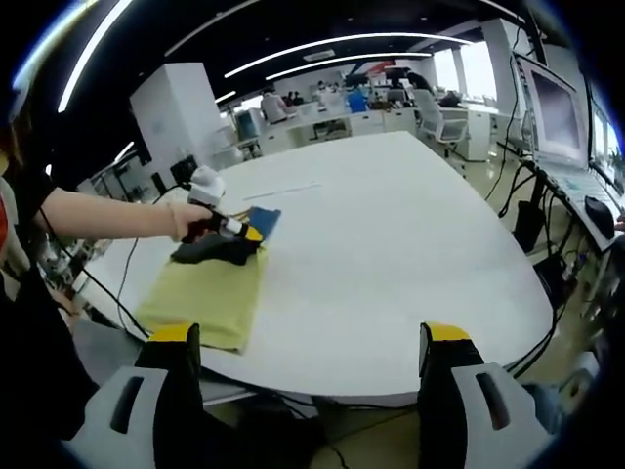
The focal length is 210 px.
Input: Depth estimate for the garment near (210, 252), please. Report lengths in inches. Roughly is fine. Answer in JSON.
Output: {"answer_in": 19}
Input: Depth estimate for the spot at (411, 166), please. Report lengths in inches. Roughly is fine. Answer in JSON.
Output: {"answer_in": 23}
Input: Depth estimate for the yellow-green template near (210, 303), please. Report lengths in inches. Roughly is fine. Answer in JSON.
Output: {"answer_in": 14}
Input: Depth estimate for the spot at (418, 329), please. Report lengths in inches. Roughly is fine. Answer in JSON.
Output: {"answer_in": 9}
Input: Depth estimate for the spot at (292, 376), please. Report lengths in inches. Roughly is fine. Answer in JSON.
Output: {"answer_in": 9}
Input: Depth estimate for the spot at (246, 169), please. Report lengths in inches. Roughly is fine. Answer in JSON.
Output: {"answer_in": 43}
